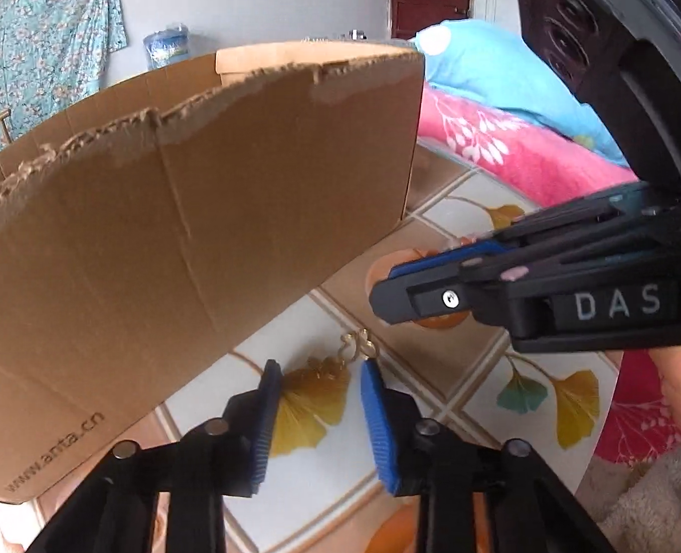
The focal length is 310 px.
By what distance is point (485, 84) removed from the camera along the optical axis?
387 mm

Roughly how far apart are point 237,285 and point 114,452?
0.075 metres

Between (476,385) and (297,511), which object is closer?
(297,511)

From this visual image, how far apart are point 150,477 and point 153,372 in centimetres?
5.0

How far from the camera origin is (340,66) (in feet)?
0.299

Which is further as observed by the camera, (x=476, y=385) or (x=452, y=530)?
(x=476, y=385)

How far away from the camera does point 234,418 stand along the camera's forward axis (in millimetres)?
79

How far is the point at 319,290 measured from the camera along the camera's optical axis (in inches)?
6.25

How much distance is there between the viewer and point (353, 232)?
0.159 meters

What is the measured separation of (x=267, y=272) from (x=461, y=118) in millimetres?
338

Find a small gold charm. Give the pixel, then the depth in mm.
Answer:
[356, 341], 138 mm

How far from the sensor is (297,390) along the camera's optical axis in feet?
0.395

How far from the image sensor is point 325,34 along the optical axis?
178.5cm

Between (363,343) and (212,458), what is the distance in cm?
8.9

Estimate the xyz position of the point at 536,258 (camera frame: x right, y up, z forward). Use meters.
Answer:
(0.052, 0.005, 0.069)

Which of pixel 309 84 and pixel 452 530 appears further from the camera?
pixel 309 84

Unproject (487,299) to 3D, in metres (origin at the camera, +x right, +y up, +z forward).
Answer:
(0.041, -0.006, 0.078)

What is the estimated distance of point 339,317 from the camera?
148 mm

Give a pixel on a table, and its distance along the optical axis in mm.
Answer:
(438, 359), 132 mm
